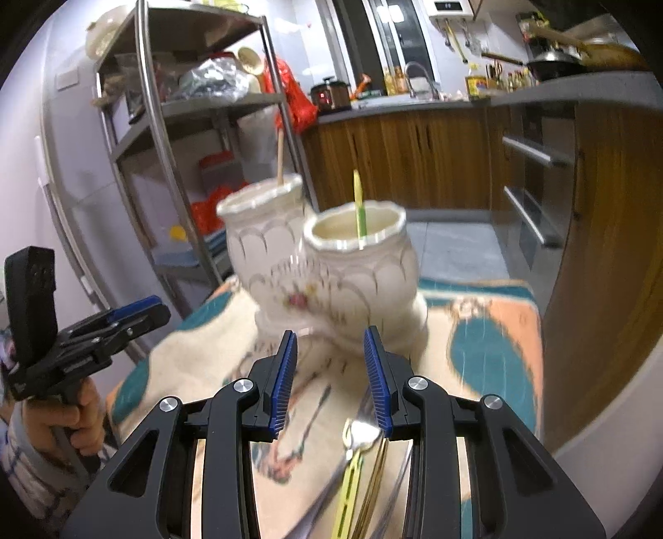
Prompt: I'm wondering how far the spoon seen at column 361, row 435 is from the green-yellow utensil seen at column 359, row 207. Round it.
Response: about 18 centimeters

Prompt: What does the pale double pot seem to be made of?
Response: It looks like glazed ceramic.

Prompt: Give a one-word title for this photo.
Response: Kitchen

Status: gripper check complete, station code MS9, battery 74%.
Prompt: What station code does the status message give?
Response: Station code MS9

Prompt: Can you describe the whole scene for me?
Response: A gripper with two dark jaws and blue tips reaches toward a patterned surface in a kitchen, where a pale double pot with floral decoration stands behind a few utensils. A hand holds another gripper on the left. Metal shelving, wood-grain cabinets and a counter with cookware fill the background.

